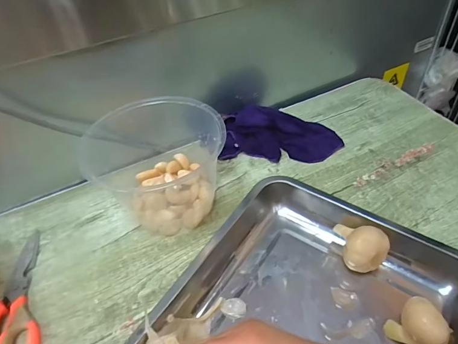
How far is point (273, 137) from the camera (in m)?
0.558
